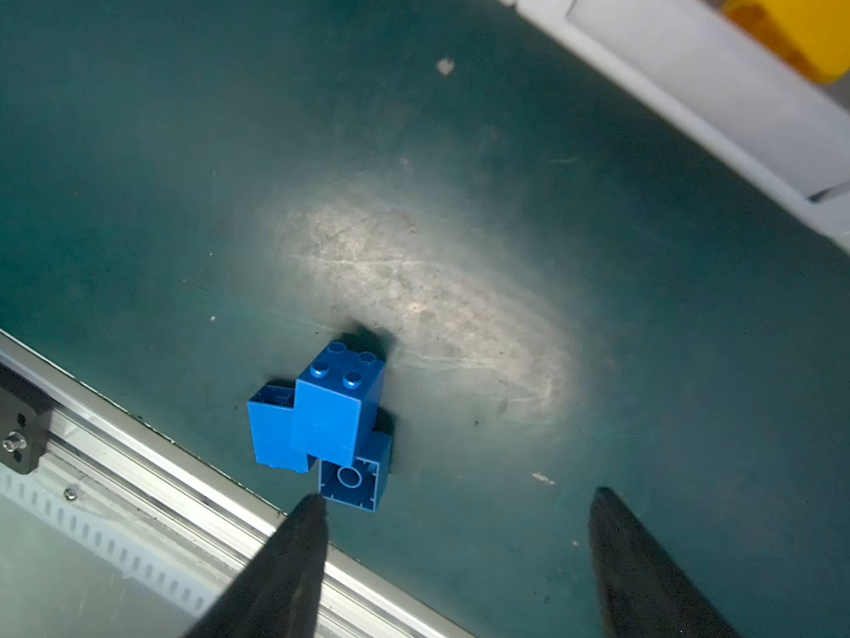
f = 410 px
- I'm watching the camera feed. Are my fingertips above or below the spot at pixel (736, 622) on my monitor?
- In the image, the fingertips are above the spot at pixel (736, 622).
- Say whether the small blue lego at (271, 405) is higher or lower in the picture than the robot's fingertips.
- In the picture, the small blue lego at (271, 405) appears higher than the robot's fingertips.
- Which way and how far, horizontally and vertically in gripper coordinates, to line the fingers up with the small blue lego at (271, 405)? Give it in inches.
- In the tool frame, pointing the fingers straight at the small blue lego at (271, 405) calls for a shift of 3.6 in left and 2.5 in down.
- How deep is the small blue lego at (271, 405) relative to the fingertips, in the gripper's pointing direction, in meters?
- I'd say 0.105 m.
